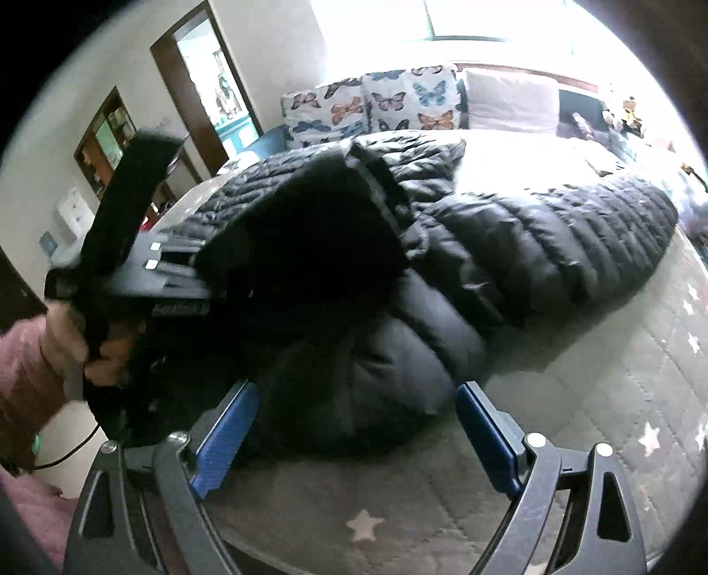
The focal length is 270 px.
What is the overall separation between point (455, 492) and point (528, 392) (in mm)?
75

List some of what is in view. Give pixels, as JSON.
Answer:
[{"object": "grey star-print mattress", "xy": [620, 398]}]

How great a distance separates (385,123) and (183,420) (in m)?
1.872

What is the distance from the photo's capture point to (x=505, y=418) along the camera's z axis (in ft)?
0.267

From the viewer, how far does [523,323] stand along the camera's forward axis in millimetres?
164

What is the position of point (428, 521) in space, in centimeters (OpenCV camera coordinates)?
(3.9, 11.8, 10.6)

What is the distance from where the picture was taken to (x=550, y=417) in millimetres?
121

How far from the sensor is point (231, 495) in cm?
13.6

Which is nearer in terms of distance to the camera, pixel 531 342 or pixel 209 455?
pixel 209 455

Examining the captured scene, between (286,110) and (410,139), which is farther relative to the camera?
(286,110)

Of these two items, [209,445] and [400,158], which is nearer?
[209,445]

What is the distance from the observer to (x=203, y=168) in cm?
237.8

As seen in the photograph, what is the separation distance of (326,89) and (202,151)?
1647 millimetres

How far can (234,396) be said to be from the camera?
9.7 centimetres

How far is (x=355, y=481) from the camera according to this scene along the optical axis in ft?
0.433

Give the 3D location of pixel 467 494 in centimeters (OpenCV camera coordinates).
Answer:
(6.1, 10.5, 11.0)

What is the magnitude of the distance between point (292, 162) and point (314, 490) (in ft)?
1.634

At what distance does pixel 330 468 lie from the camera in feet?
0.460
